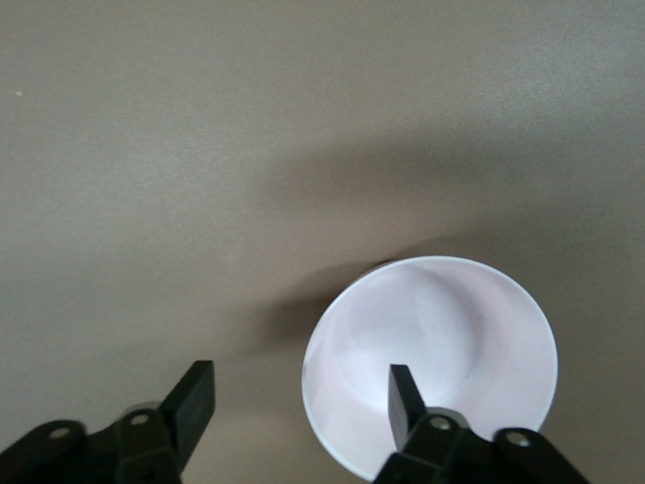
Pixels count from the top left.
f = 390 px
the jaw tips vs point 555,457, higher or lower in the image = higher
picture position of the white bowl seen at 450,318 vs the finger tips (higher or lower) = higher
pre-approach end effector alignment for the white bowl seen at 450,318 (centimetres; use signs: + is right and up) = +8.0, +1.8
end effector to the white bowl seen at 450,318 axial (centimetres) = 5.4
